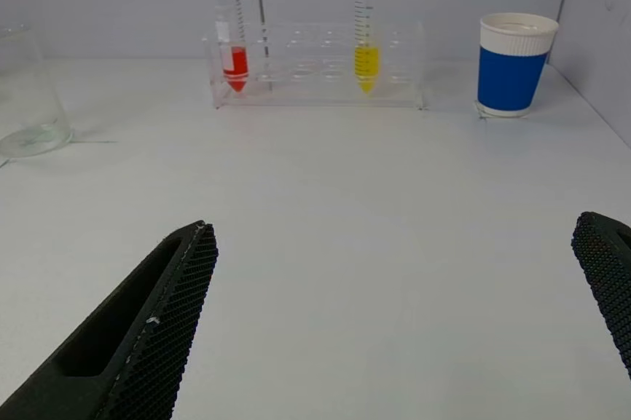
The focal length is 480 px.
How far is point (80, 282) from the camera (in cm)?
31.2
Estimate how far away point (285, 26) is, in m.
0.648
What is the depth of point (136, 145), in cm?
46.7
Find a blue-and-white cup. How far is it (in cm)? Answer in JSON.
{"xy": [518, 33], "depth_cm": 45.6}
